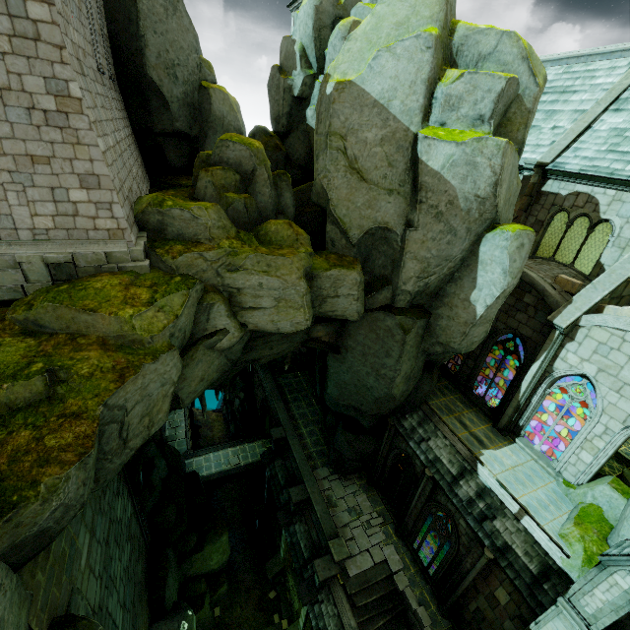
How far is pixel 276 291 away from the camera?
1089 cm

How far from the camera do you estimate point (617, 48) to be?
16.3 m

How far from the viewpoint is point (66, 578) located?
6988 millimetres

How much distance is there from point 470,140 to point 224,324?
9700mm

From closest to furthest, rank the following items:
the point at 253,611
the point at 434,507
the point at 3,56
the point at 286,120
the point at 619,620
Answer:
the point at 3,56 < the point at 619,620 < the point at 434,507 < the point at 286,120 < the point at 253,611

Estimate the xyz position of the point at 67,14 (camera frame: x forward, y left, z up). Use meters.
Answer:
(8.03, 6.31, 7.67)

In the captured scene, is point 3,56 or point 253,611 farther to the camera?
point 253,611

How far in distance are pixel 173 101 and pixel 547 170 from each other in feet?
63.1

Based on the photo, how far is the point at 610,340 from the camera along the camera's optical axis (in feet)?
37.7

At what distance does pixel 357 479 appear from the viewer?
20562mm

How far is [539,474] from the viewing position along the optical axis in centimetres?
1367

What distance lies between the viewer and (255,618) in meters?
22.1

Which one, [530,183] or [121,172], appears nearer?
[121,172]

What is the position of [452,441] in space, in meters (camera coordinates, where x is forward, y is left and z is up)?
(15.18, -6.62, -6.10)

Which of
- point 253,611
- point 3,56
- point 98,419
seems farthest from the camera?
point 253,611

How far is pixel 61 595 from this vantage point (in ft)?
21.9

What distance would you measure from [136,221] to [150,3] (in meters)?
11.2

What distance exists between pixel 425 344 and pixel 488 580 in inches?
385

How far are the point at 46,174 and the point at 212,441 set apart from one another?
3331cm

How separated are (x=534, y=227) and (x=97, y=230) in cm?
1958

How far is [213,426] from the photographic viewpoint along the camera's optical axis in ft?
124

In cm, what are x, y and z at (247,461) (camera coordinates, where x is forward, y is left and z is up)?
(2844, 609, -1320)

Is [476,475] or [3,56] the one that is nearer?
[3,56]
